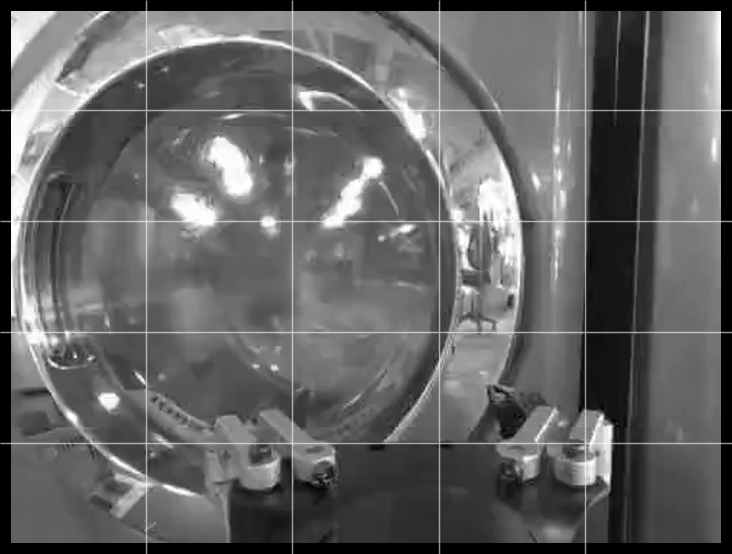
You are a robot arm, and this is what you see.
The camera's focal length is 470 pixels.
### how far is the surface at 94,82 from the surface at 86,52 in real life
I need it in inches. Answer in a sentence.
The distance is about 1.3 inches.

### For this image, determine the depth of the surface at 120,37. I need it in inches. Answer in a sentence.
That's 18.9 inches.

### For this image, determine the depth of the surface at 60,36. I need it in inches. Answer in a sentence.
I'd estimate 19.5 inches.

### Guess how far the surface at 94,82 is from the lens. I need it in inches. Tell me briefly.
Maybe 18.8 inches.

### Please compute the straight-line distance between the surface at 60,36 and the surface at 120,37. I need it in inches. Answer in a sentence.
My estimate is 2.8 inches.

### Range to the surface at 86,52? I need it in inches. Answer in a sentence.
I'd say 18.9 inches.

